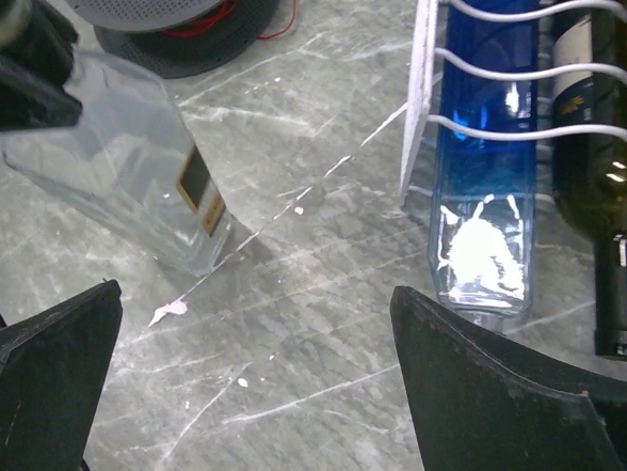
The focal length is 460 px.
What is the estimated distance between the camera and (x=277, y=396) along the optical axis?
0.342 meters

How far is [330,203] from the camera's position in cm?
38.2

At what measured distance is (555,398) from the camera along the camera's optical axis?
0.220 ft

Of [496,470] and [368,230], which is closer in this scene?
[496,470]

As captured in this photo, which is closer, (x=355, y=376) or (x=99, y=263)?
(x=355, y=376)

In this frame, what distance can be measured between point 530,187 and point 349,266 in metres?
0.138

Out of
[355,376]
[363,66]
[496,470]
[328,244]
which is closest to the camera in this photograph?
[496,470]

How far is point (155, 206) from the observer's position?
22.0cm

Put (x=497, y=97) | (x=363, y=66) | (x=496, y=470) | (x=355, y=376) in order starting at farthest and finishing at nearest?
(x=363, y=66)
(x=355, y=376)
(x=497, y=97)
(x=496, y=470)

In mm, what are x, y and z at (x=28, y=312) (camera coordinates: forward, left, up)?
(377, 247, -67)

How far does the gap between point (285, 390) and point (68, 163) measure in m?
0.232

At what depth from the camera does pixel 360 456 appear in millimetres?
327

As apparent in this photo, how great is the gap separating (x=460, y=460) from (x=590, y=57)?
1.025ft

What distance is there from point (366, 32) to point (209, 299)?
10.84 inches

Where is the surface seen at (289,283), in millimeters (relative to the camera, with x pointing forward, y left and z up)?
(366, 20, -38)

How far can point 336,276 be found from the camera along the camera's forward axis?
1.195 feet

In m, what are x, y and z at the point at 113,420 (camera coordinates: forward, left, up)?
(0.346, 0.156, -0.144)

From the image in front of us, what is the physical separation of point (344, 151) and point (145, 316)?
215 mm

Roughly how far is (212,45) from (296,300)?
0.832 ft

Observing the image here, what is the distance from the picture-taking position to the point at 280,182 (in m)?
0.391

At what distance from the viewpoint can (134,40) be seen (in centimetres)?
43.7

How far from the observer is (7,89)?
139 millimetres
